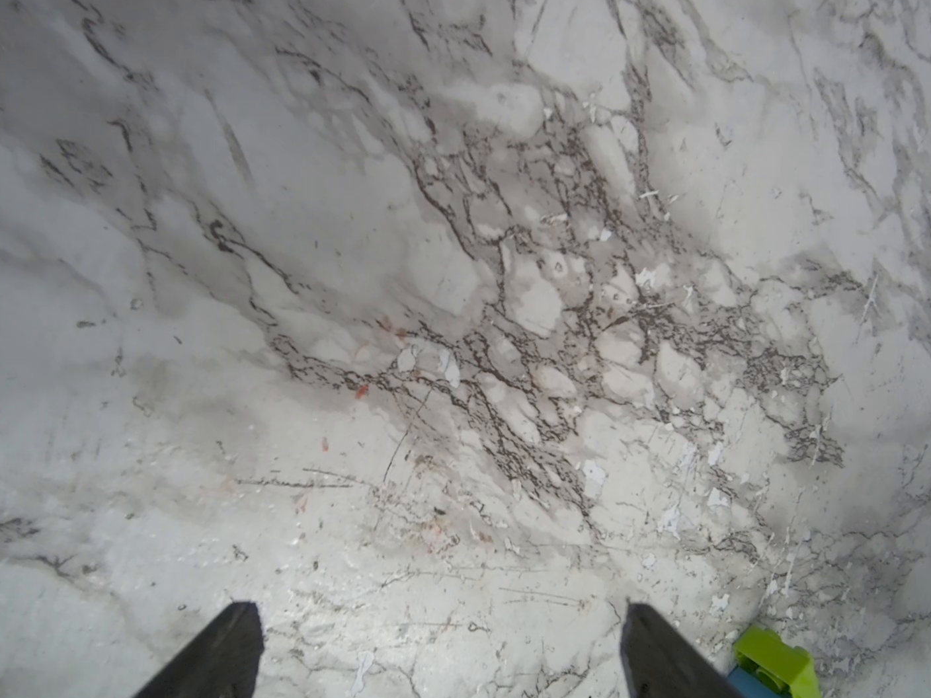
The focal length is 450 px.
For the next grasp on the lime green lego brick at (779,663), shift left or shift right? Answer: Right
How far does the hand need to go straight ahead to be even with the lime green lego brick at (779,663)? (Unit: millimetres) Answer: Approximately 88 mm
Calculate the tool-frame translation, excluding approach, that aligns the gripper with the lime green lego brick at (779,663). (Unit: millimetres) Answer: Right: 191 mm / down: 159 mm
